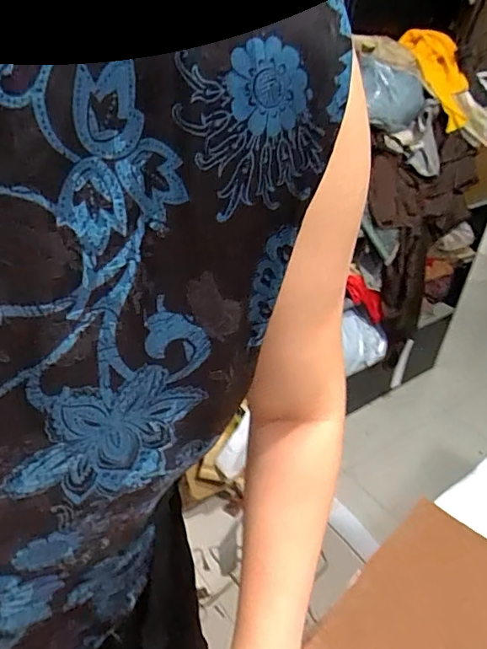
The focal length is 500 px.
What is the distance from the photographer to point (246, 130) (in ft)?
0.648

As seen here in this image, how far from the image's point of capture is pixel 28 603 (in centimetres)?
29.7

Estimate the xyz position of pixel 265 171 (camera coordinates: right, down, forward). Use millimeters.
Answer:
(9, -64, 209)

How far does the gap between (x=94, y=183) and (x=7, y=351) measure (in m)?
0.071

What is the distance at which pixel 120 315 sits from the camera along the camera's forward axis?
0.197m

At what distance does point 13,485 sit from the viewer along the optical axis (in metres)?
0.216

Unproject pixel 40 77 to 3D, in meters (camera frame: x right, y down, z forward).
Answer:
(-0.061, -0.074, 0.149)

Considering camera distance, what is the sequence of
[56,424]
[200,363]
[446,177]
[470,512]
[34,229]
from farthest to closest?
[446,177], [470,512], [200,363], [56,424], [34,229]

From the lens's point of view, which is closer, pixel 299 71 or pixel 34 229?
pixel 34 229

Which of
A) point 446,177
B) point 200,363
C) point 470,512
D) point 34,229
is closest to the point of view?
point 34,229

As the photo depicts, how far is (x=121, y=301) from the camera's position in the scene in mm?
194

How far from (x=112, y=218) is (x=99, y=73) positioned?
0.046 metres

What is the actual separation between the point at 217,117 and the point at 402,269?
4.832ft

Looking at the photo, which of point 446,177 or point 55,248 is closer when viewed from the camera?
point 55,248

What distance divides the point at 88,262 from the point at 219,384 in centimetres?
9.7

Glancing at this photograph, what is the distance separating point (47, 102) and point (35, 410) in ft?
0.380

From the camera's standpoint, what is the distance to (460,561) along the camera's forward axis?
0.626 meters

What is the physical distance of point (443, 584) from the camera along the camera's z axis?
598 millimetres

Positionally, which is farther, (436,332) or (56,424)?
(436,332)

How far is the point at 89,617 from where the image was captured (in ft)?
1.365

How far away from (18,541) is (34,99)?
0.657ft

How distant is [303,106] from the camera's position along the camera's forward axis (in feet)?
0.667

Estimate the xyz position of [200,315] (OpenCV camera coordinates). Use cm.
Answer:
(-1.9, -0.4, 22.3)
